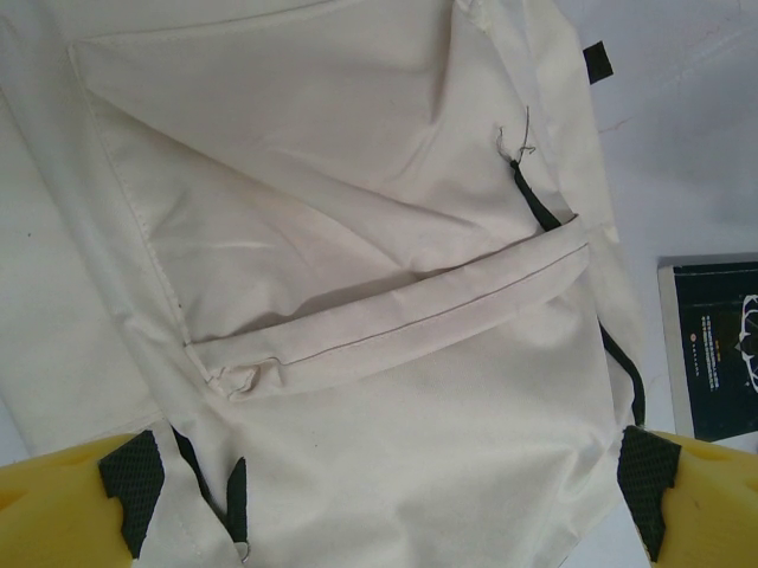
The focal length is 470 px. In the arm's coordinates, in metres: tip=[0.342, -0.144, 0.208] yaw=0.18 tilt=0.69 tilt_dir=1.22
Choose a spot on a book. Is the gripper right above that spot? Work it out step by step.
Book: at (708, 301)
Where the gripper would land: (275, 392)
Offset right in the image ~ 0.373 m
Offset up in the image ~ 0.055 m
Image right, in the arm's axes = (cos(yaw), sin(yaw)) = (cos(0.18), sin(0.18)) = (0.984, 0.179)
Image up, in the arm's axes = (-sin(yaw), cos(yaw)) = (-0.179, 0.984)
Move = offset right * image right + offset up * image up = 0.373 * (0.984, 0.179) + 0.055 * (-0.179, 0.984) = (0.357, 0.121) m
Target = tip + move = (0.342, -0.144) + (0.357, 0.121) = (0.699, -0.023) m
Length of the move = sqrt(0.357**2 + 0.121**2) = 0.377 m
Lined up (within 0.02 m)? 0.377 >= 0.02, so no
